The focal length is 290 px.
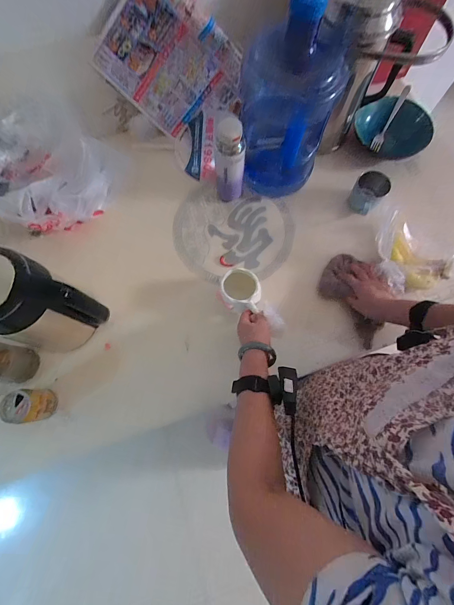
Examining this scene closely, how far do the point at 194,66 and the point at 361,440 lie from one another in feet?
2.881

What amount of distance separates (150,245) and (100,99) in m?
0.415

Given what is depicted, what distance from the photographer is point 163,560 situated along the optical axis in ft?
4.028

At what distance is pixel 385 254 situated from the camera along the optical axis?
63.5cm

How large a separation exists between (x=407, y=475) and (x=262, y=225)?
627 mm

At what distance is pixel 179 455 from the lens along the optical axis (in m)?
1.313

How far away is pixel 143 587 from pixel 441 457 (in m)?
1.527

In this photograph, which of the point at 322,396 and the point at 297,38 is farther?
the point at 297,38

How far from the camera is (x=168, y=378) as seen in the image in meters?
0.651

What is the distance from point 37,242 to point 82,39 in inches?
18.67

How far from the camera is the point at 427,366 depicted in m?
0.284

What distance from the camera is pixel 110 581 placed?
1.176m

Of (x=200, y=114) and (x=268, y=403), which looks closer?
(x=268, y=403)

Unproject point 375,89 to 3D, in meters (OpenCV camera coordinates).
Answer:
(0.439, -0.632, 0.853)

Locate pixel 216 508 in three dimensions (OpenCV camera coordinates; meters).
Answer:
(-0.049, 0.915, 1.278)

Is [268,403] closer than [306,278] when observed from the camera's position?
Yes

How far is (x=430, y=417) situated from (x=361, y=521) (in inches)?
4.22

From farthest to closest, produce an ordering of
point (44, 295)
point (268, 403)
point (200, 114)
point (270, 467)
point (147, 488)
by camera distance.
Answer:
point (147, 488)
point (200, 114)
point (44, 295)
point (268, 403)
point (270, 467)

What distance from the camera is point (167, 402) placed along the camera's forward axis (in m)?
0.637

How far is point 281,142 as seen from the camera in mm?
649

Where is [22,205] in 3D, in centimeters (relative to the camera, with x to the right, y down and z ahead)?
(-46.3, -22.0, 65.3)

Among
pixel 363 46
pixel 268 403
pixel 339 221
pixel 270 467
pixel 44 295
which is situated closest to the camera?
pixel 270 467

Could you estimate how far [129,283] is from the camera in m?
0.706
